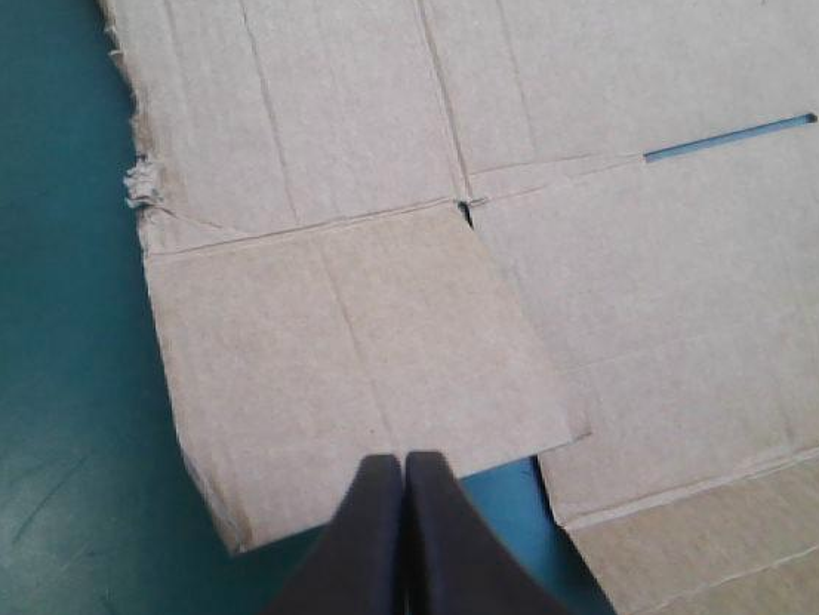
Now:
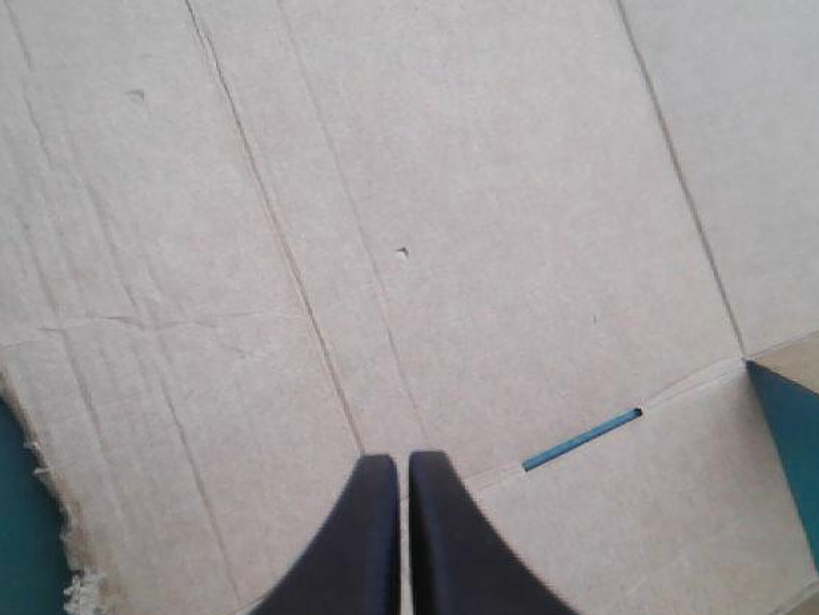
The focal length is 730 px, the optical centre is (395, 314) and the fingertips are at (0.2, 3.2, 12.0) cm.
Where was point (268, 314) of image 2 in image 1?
out of view
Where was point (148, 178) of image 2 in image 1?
out of view
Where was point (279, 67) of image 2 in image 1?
out of view
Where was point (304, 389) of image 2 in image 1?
[390, 29]
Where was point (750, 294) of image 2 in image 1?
out of view
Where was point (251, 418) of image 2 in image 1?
[327, 45]
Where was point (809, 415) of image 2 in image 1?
out of view
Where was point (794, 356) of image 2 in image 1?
out of view
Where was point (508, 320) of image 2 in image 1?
out of view
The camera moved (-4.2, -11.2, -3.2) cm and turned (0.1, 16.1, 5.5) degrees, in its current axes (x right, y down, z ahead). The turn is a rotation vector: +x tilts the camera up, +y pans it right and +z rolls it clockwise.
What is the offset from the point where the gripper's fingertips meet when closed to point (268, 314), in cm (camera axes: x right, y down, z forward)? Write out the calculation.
Same point in image 1: out of view, so can't triangulate
Estimated depth ≈ 24.8 cm
Right of the camera = (x - centre x) × depth / focal length = (268 - 395) × 24.8 / 730 = -4.3 cm
Down from the camera = (y - centre y) × depth / focal length = (314 - 314) × 24.8 / 730 = 0.0 cm
Offset = (right, down, depth) - fingertips = (-4.3, 0.0, 24.8) - (0.2, 3.2, 12.0) = (-4.5, -3.2, 12.8) cm
Between the fingers? no
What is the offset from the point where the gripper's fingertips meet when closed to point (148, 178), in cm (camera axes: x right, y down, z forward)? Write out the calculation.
Same point in image 1: out of view, so can't triangulate
Estimated depth ≈ 24.1 cm
Right of the camera = (x - centre x) × depth / focal length = (148 - 395) × 24.1 / 730 = -8.2 cm
Down from the camera = (y - centre y) × depth / focal length = (178 - 314) × 24.1 / 730 = -4.5 cm
Offset = (right, down, depth) - fingertips = (-8.2, -4.5, 24.1) - (0.2, 3.2, 12.0) = (-8.4, -7.7, 12.1) cm
Between the fingers? no
